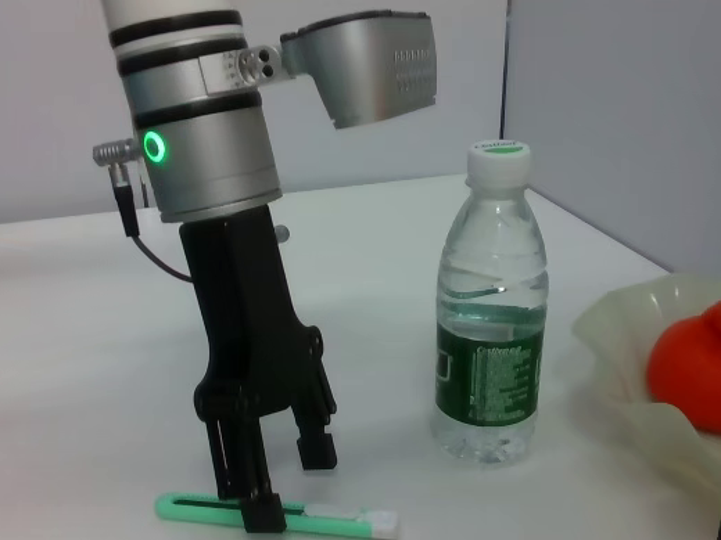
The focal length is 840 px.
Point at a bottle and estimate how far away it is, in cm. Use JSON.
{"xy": [491, 276], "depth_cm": 42.8}
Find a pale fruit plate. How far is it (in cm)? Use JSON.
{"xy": [624, 324], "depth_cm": 54.4}
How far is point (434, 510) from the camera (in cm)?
44.1
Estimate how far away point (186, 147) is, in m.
0.346
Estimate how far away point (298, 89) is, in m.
0.878
